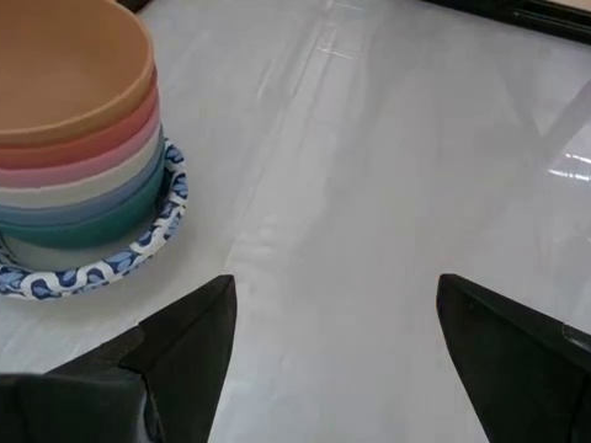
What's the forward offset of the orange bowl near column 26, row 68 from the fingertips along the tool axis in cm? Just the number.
23.2
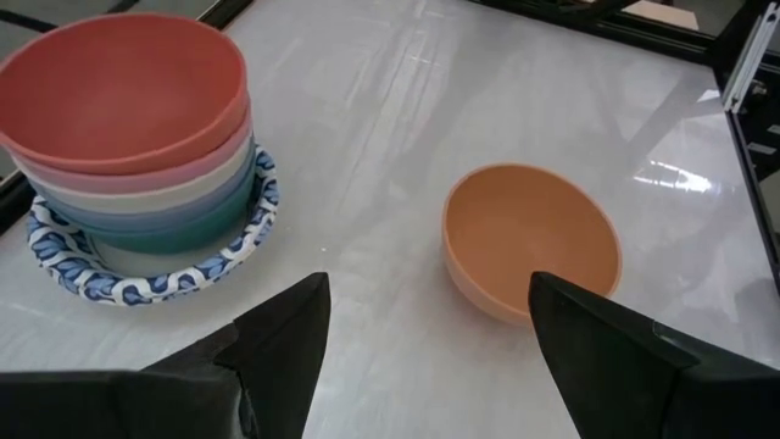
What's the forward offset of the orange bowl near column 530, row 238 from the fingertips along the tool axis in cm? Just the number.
27.2
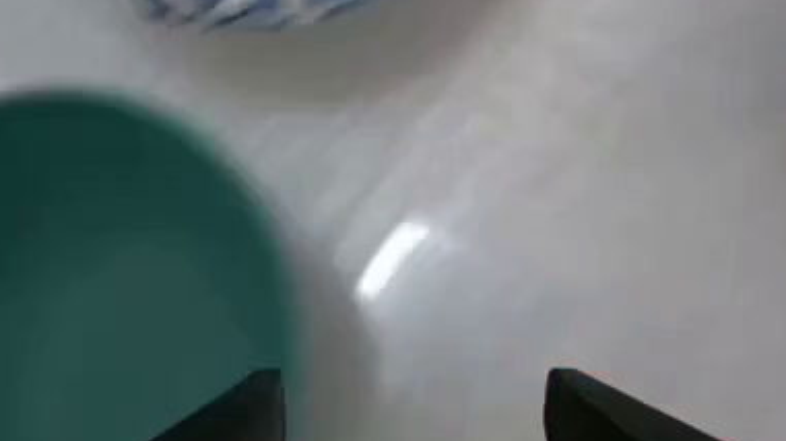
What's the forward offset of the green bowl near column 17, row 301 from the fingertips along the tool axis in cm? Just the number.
13.6
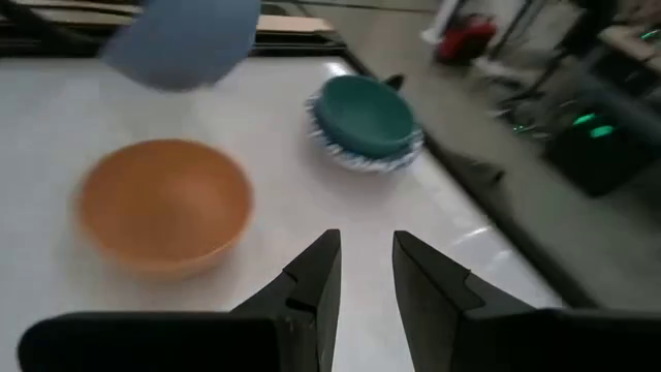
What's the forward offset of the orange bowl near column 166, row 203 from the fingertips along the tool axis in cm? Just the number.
24.3
